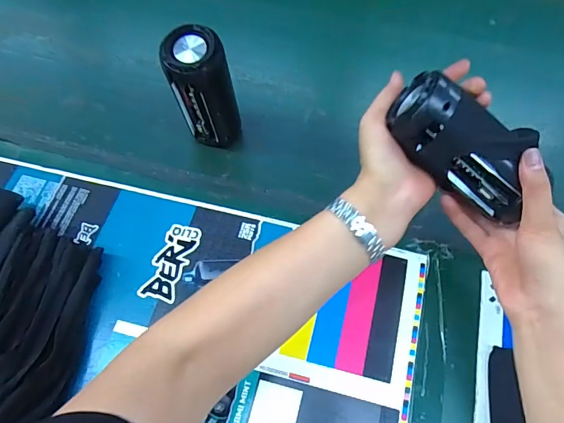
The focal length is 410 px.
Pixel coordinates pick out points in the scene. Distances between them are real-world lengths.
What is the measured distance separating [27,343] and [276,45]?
0.493 metres

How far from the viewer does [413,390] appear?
376 mm

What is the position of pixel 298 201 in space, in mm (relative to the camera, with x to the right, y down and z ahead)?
(19, -12, 478)

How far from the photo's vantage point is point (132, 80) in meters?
0.573

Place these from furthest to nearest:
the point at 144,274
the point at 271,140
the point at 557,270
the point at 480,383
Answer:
1. the point at 271,140
2. the point at 144,274
3. the point at 480,383
4. the point at 557,270

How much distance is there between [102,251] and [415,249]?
32.9 cm

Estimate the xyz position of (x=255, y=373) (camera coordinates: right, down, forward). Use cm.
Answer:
(-2.4, 15.1, 38.7)

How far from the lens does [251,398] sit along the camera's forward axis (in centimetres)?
37.7

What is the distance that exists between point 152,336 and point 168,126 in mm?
308

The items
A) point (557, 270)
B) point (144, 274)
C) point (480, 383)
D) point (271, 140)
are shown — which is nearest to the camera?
point (557, 270)

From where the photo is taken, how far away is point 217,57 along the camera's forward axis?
0.410 metres

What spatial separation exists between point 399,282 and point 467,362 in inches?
3.77

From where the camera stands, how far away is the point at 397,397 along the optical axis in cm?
37.3

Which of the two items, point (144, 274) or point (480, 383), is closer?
point (480, 383)

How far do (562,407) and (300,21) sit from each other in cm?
59.9

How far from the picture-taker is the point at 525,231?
319 mm

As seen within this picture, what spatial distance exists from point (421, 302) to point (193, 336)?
9.24 inches

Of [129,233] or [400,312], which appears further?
[129,233]

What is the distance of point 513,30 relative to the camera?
0.604 m

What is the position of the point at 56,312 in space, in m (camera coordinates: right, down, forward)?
(-0.208, 0.093, 0.390)

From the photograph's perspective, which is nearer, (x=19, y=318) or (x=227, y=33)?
(x=19, y=318)

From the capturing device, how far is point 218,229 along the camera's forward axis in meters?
0.453

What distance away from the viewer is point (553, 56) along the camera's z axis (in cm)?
58.8
